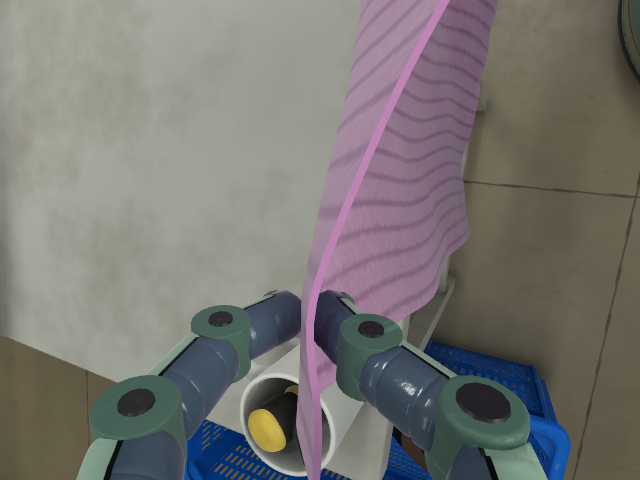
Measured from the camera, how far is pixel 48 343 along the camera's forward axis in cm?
56.8

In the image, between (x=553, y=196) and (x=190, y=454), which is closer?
(x=553, y=196)

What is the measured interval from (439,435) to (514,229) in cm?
98.4

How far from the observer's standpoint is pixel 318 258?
0.08m

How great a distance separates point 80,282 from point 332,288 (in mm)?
497

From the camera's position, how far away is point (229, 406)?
1.496 feet

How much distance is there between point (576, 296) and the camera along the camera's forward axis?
0.92 meters

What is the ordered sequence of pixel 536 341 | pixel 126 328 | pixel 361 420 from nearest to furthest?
pixel 361 420 → pixel 126 328 → pixel 536 341

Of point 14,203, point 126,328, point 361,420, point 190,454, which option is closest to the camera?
point 361,420

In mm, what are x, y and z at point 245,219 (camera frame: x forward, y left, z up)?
(412, 72, 20)

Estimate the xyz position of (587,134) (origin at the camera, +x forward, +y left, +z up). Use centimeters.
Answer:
(86.8, -54.4, 21.5)

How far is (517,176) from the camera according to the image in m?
0.93

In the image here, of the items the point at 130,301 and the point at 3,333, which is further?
the point at 3,333

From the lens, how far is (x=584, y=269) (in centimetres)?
90.7

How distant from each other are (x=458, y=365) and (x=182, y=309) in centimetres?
68.5

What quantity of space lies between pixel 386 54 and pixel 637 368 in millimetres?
1081

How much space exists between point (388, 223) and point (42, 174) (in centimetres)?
50.5

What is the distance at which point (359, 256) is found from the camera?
152 millimetres

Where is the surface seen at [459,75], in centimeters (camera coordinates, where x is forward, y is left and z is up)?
(30.7, -10.0, 11.8)

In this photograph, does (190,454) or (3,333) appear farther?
(190,454)

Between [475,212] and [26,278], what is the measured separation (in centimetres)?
85.9

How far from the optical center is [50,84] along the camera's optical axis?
493 millimetres

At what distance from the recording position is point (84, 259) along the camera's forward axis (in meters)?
0.51
